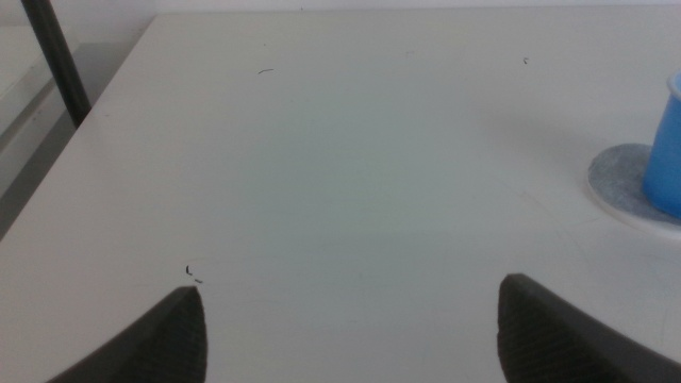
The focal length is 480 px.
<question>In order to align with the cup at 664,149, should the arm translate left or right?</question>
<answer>From the hand's current position, the cup at 664,149 is to the right.</answer>
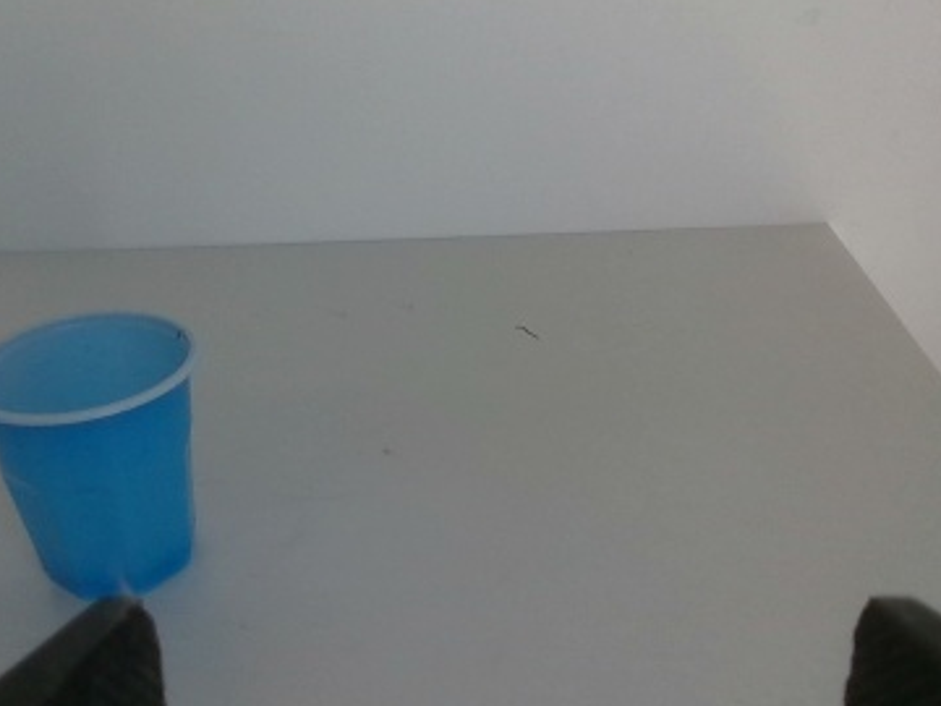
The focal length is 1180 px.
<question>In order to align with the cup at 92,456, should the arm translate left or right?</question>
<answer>From the hand's current position, the cup at 92,456 is to the left.</answer>
